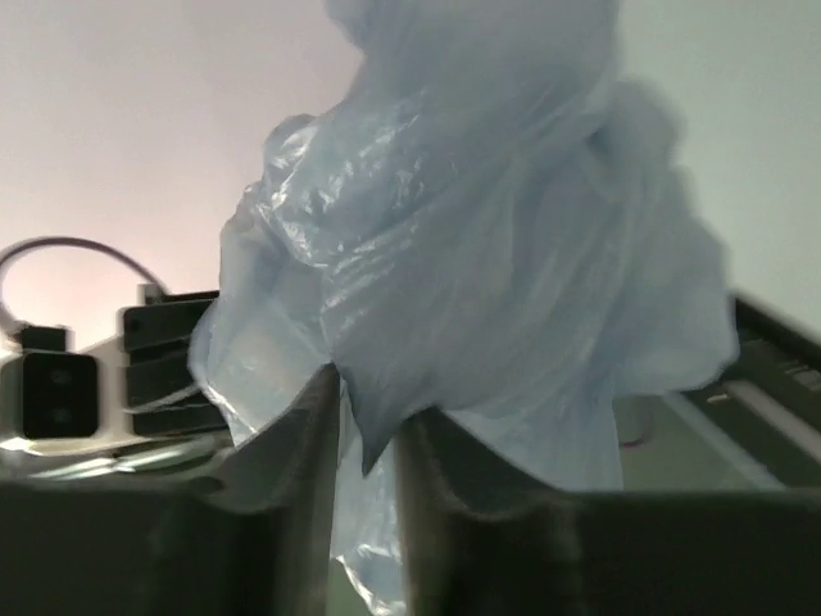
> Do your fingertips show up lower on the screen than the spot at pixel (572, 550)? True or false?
false
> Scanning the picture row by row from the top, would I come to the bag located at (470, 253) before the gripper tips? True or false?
true
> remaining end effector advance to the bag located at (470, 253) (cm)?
0.8 centimeters
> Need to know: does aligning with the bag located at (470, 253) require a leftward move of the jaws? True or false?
false
